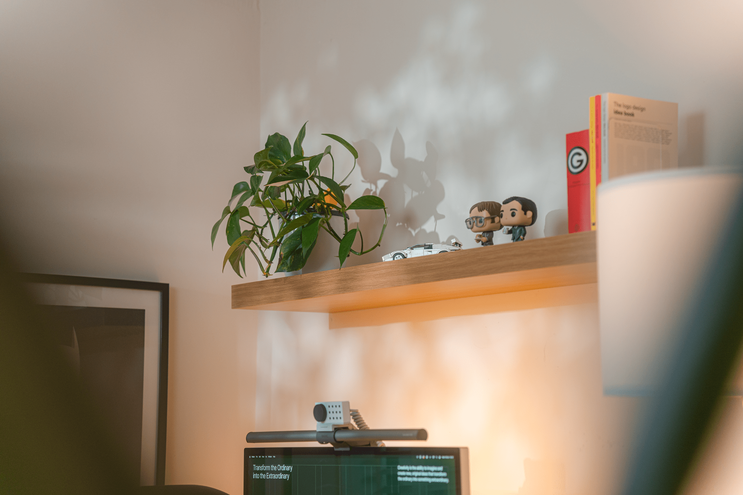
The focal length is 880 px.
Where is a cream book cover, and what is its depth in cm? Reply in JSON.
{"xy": [637, 135], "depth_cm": 163.1}
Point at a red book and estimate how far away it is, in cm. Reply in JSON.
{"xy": [578, 181], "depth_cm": 172.9}
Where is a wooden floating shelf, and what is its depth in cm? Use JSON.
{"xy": [431, 276], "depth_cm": 185.9}
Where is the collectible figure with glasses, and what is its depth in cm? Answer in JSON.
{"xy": [484, 221], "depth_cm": 187.6}
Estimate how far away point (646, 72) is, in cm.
178.8
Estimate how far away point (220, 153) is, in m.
2.657
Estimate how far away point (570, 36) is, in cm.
191.8
